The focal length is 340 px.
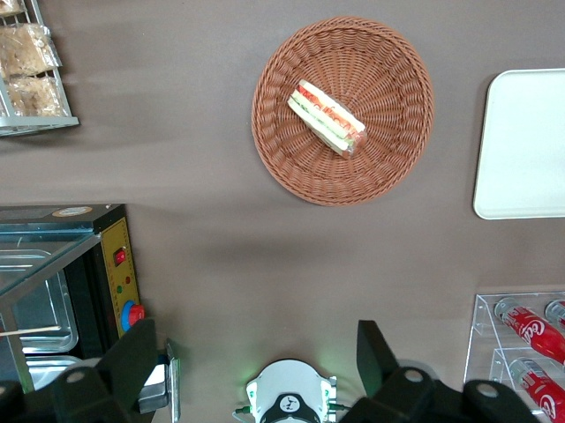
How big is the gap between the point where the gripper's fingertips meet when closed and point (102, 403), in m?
0.083

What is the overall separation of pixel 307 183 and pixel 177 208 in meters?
0.253

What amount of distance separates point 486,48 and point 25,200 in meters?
0.871

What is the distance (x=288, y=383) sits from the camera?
680mm

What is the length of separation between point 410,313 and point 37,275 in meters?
0.656

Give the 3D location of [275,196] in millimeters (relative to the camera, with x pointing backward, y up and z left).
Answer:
(-645, 38, 17)

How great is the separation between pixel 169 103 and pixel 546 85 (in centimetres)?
65.1

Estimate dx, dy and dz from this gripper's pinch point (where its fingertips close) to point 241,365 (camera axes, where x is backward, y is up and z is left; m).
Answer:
(-0.593, -0.279, 0.084)

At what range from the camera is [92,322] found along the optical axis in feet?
1.863

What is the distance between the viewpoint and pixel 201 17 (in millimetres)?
557

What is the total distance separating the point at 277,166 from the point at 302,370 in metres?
0.434

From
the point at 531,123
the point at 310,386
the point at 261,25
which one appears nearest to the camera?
the point at 261,25

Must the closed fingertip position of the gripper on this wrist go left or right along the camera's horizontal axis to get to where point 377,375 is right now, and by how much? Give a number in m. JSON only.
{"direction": "right", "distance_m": 0.044}

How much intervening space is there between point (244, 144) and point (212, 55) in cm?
15.7

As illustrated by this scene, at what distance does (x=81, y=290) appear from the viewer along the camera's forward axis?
0.550 m

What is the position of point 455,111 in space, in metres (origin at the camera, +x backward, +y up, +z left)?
(-0.600, 0.185, -0.301)

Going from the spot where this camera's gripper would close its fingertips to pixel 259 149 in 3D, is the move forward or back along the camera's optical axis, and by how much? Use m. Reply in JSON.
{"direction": "forward", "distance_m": 0.406}

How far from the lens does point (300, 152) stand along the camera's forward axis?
2.002 feet

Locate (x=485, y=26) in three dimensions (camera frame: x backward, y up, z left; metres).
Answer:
(-0.561, 0.313, -0.331)

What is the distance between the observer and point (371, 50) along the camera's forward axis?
1.814 ft

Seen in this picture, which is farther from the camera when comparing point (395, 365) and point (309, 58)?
point (309, 58)

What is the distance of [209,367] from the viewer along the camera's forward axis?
75.8 cm

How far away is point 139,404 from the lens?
66.6 centimetres

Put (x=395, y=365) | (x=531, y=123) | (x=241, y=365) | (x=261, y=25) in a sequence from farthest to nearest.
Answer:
(x=241, y=365)
(x=531, y=123)
(x=261, y=25)
(x=395, y=365)

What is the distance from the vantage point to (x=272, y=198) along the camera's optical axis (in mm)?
646

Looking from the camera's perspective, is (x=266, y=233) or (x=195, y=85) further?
(x=266, y=233)

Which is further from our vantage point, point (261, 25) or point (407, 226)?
point (407, 226)
